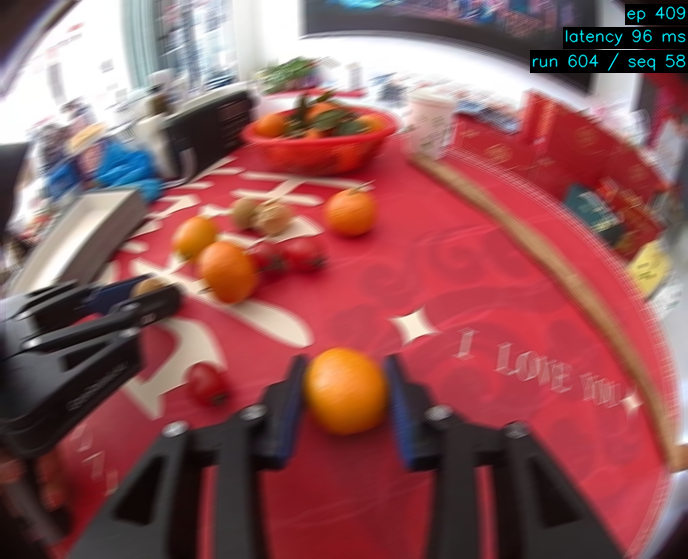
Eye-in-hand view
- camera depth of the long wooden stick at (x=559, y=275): 6.4 inches.
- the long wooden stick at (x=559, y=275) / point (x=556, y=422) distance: 4.7 inches.
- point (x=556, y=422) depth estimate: 4.0 inches.
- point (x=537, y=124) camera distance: 33.5 inches.
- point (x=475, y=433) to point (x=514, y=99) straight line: 75.9 inches.
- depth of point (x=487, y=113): 39.7 inches.
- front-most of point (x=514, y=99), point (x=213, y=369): Point (x=213, y=369).
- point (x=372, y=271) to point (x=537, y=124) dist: 55.7 inches.
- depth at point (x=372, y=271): 6.8 inches.
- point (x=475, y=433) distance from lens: 2.7 inches.
